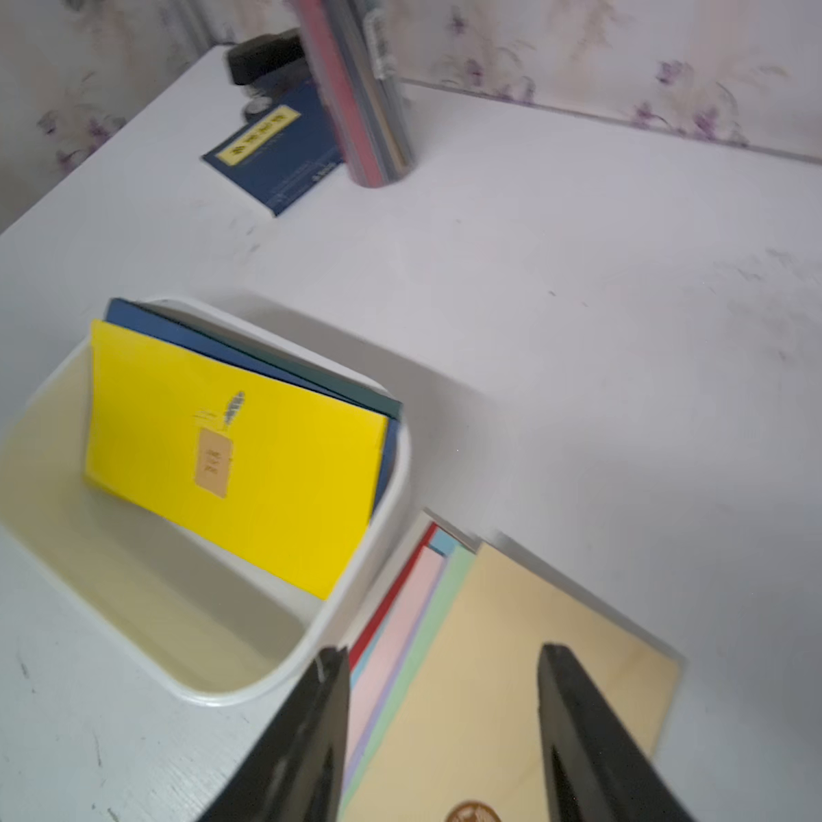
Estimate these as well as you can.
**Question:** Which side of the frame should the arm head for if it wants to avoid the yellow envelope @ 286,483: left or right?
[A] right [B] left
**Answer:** [A]

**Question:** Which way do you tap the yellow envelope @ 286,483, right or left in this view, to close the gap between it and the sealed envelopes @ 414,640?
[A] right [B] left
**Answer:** [A]

